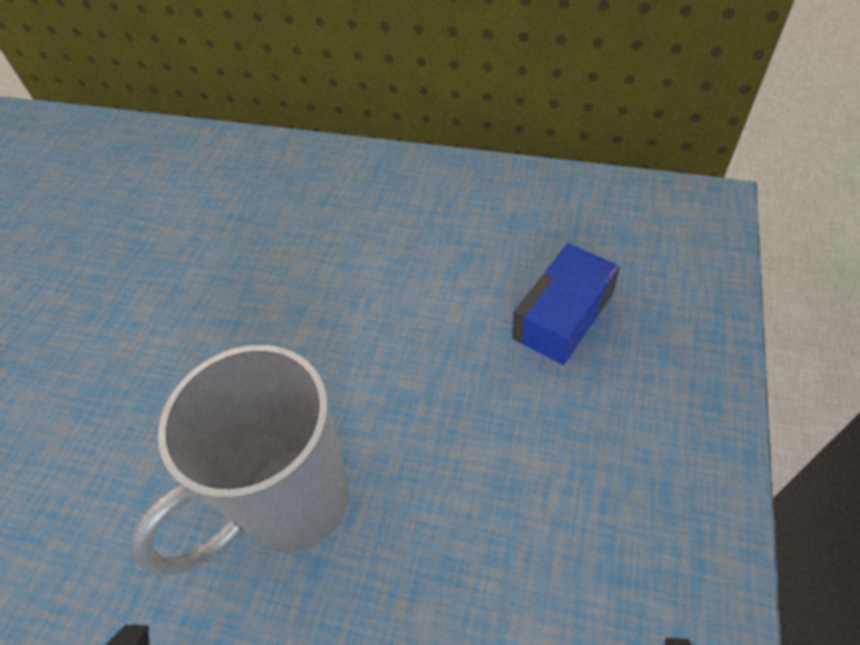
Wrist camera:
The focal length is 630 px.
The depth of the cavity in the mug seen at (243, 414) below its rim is 0.104 meters.
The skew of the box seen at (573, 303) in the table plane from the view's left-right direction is 54°.
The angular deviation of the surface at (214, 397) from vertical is 4°.
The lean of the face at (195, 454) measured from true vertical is 4°.
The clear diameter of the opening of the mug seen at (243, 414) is 0.074 meters.
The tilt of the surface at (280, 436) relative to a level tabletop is 86°.
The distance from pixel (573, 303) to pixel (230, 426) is 0.230 meters.
